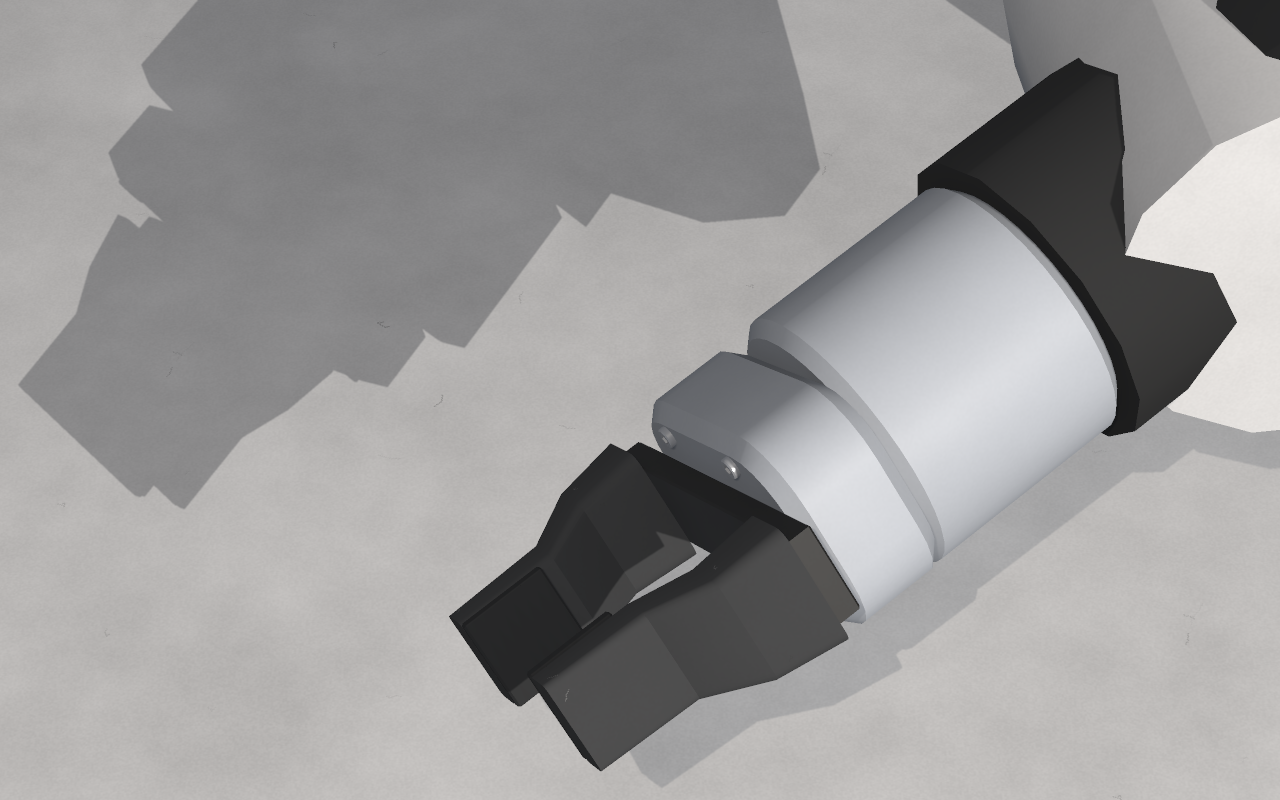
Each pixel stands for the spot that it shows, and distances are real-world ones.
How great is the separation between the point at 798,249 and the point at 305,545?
0.581 ft

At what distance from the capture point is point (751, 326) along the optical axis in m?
0.67

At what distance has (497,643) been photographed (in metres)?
0.66

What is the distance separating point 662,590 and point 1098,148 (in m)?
0.13

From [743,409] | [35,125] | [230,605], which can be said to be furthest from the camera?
[35,125]

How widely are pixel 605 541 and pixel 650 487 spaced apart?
0.01 meters

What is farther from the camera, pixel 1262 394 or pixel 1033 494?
pixel 1033 494

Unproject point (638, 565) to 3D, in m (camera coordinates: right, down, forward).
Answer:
(0.000, 0.036, 0.685)

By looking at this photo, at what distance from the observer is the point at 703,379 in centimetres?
66.6

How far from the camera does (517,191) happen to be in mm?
920

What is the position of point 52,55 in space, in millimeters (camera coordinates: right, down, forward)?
(-183, -107, 969)

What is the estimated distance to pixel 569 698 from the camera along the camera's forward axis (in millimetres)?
616

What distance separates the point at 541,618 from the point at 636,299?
0.23m

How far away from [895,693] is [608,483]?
13.5 centimetres

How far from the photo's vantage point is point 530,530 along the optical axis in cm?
82.1

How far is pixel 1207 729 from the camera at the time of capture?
77.0 cm

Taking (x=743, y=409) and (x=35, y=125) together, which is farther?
(x=35, y=125)

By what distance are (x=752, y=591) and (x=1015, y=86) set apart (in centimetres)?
37.9

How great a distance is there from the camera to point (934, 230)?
651 mm

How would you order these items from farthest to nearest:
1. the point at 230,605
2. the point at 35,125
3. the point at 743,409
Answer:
1. the point at 35,125
2. the point at 230,605
3. the point at 743,409

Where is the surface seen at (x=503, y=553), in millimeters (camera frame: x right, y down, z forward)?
(-36, 40, 816)

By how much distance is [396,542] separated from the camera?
2.686ft
